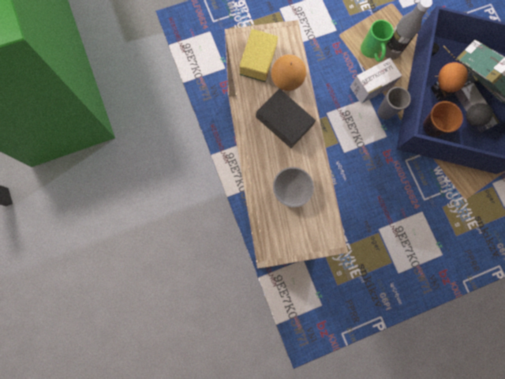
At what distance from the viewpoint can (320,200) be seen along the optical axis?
0.80 meters

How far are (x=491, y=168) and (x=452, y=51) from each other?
385 millimetres

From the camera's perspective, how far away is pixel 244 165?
1.14 m

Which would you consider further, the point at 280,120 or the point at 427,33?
the point at 427,33

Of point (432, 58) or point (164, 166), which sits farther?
point (164, 166)

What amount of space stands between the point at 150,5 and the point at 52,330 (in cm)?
168.6

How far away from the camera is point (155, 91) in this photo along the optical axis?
6.727 feet

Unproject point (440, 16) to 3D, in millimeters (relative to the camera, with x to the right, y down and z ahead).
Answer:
(545, -501, 1162)

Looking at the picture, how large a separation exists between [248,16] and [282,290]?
2.709 ft

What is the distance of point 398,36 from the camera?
3.705ft

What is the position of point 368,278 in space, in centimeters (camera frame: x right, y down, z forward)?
(31.6, 24.3, 109.8)

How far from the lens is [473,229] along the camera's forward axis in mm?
1137

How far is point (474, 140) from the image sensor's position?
3.893ft

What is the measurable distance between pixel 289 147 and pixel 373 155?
0.45 metres

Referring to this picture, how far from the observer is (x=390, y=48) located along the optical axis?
1.19 metres

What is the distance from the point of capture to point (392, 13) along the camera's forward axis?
126.4 centimetres

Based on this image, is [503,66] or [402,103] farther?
[402,103]
